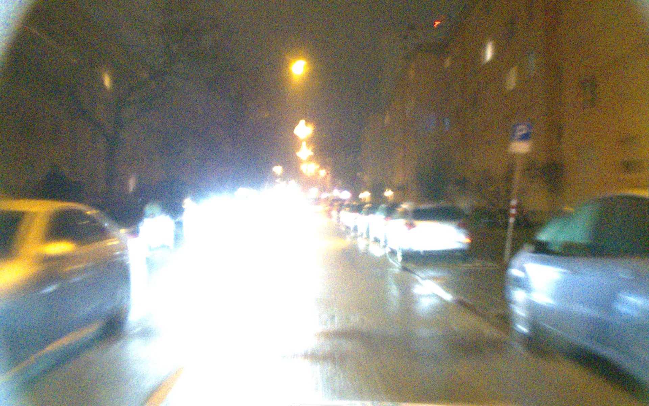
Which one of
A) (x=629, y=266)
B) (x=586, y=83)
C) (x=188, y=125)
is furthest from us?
(x=188, y=125)

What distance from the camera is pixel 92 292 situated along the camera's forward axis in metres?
5.26

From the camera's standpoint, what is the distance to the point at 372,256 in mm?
15488

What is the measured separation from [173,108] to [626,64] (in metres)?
21.1

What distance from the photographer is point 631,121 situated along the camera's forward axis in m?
19.0

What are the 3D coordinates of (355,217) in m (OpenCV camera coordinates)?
(1.38, 0.90, 29.93)

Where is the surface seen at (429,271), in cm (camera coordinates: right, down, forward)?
(245, 168, 1349)

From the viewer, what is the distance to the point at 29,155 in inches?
1390

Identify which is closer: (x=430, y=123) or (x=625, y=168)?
(x=625, y=168)

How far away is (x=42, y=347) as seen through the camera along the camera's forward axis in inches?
167

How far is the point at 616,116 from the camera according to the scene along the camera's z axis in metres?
20.0

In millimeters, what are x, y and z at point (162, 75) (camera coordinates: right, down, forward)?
(-8133, -5721, 26503)

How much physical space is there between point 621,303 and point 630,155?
17261 mm

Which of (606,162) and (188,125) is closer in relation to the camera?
(606,162)

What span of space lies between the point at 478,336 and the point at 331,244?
44.4ft

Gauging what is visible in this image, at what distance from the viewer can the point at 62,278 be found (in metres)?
4.72

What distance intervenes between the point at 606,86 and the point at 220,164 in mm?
37344

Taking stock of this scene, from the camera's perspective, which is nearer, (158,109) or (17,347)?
(17,347)

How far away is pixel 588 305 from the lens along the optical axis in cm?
488

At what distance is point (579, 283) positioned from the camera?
16.5 feet

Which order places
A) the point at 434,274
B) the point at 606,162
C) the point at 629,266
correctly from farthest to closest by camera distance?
the point at 606,162 > the point at 434,274 > the point at 629,266

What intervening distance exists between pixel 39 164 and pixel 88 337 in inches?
1432

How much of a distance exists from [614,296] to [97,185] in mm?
48409
